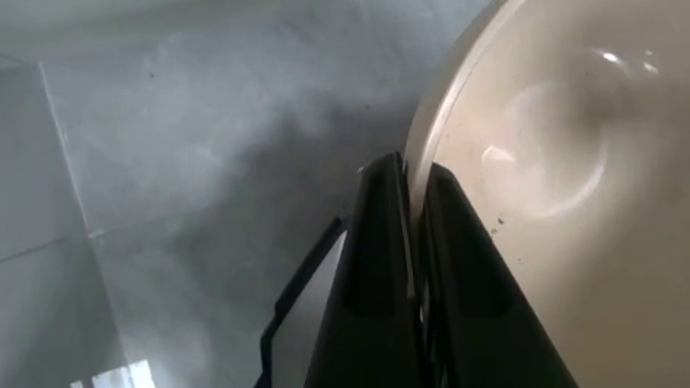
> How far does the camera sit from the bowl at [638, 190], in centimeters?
16.2cm
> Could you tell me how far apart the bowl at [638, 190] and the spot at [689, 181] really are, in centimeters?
1.6cm
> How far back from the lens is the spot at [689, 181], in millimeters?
154mm
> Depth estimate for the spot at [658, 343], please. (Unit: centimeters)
14.3cm
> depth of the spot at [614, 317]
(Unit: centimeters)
15.3cm
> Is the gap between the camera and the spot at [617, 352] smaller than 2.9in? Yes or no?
no
